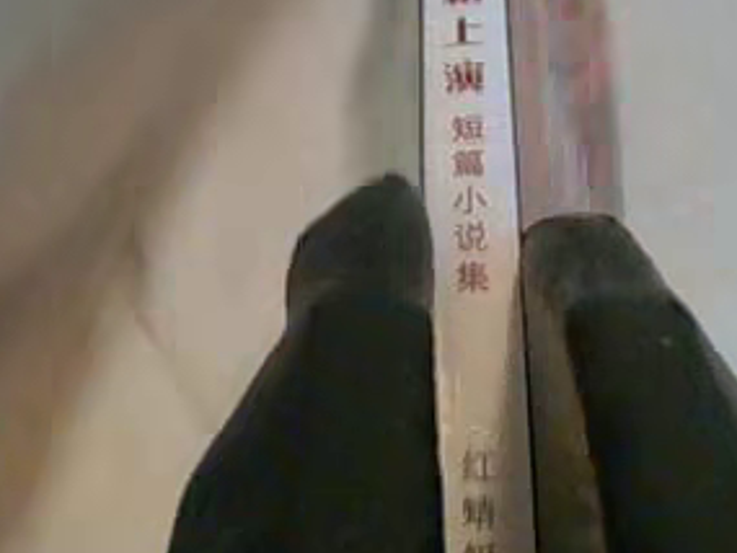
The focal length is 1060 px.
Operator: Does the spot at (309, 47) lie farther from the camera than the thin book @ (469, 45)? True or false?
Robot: true
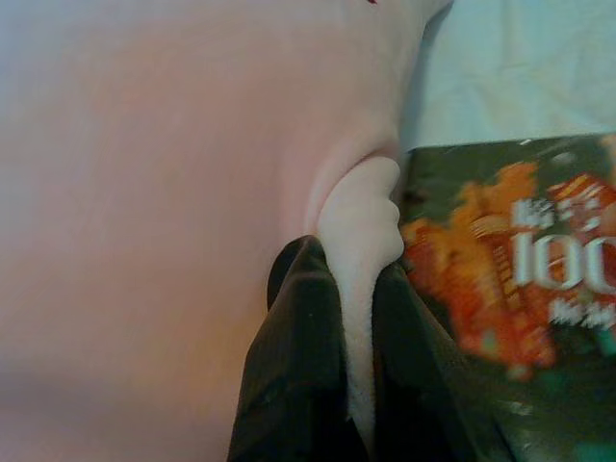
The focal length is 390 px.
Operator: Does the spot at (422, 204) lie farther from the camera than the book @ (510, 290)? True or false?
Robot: true
